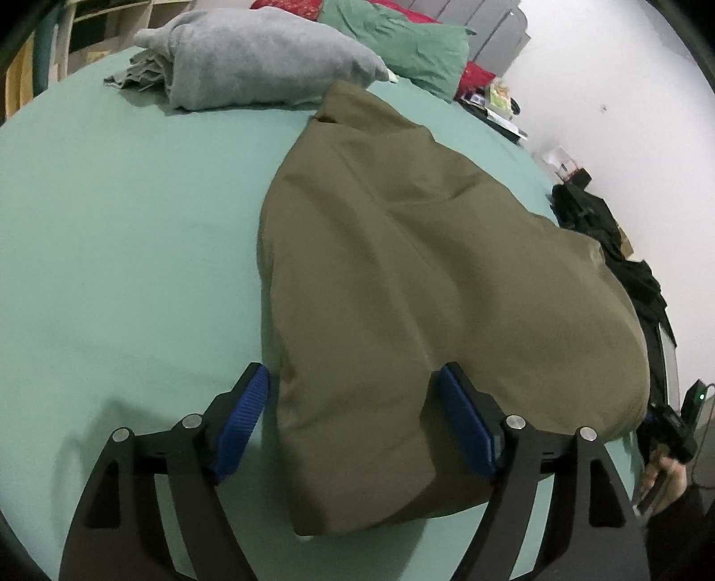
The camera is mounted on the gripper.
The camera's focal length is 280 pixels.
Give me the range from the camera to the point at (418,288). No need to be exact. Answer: roughly 13 centimeters
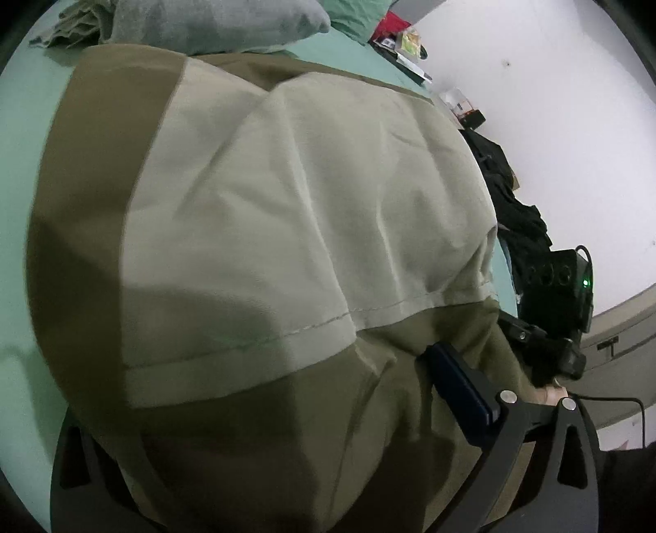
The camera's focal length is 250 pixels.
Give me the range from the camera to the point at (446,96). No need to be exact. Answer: roughly 164 centimeters
